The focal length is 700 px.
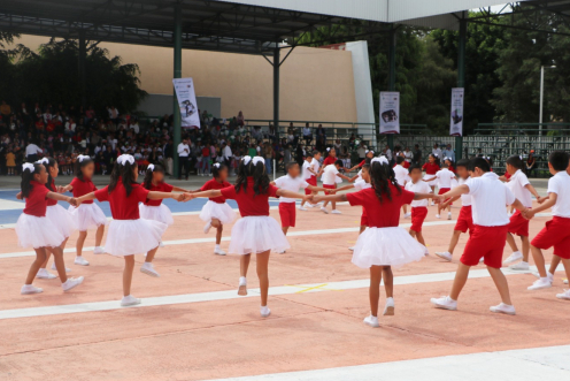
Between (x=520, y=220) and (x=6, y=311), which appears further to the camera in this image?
(x=520, y=220)

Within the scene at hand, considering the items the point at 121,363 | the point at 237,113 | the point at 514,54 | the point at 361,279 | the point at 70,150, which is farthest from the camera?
the point at 514,54

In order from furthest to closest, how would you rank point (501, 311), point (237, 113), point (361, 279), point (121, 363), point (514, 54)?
point (514, 54) → point (237, 113) → point (361, 279) → point (501, 311) → point (121, 363)

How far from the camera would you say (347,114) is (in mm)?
46662

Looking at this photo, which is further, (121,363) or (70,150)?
(70,150)

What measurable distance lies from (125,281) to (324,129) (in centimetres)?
3222

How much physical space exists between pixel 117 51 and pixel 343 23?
1323 cm

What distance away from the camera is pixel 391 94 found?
1264 inches

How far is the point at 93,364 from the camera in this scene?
229 inches

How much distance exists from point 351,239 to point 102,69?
81.1 ft

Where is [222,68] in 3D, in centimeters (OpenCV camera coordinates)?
(-379, -738, 4246)

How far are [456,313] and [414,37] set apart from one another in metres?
54.0

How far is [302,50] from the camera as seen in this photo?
1783 inches

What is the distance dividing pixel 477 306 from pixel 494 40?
59730mm

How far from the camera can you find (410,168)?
1189cm

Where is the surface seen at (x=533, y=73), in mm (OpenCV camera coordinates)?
(19011, -8960, 52781)

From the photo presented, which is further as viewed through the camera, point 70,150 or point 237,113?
point 237,113

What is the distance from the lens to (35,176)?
8692mm

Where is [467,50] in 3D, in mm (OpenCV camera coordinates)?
(16555, -12742, 63007)

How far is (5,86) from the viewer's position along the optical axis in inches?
1226

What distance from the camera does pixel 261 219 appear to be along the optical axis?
7.51 meters

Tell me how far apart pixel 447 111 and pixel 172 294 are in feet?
194

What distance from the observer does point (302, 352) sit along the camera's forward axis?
613 centimetres
